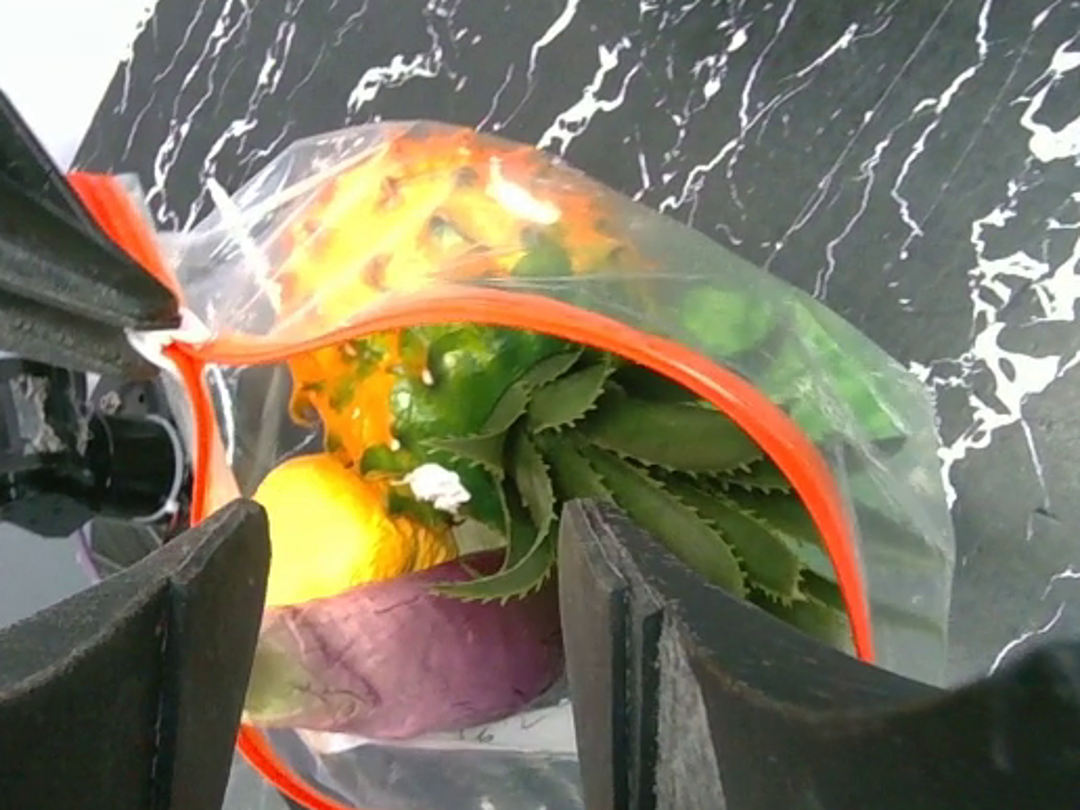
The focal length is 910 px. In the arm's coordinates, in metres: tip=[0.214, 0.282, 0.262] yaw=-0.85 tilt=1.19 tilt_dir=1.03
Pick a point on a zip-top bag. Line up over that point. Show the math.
Zip-top bag: pixel (476, 348)
Where the gripper would land: (813, 562)
Offset right in the image ≈ -0.015 m
Offset up in the image ≈ 0.039 m
Image right, in the arm's axes = (cos(yaw), sin(yaw)) = (cos(-0.85), sin(-0.85)) = (0.660, -0.751)
Image up, in the arm's axes = (-sin(yaw), cos(yaw)) = (0.751, 0.660)
Move = offset right × image right + offset up × image up = -0.015 × (0.660, -0.751) + 0.039 × (0.751, 0.660) = (0.019, 0.037) m
Target = tip + move = (0.214, 0.282) + (0.019, 0.037) = (0.233, 0.319) m
Length of the move = √(0.019² + 0.037²) = 0.042 m
Lined up before moving (within 0.02 m)? 0.042 ≥ 0.02, so no
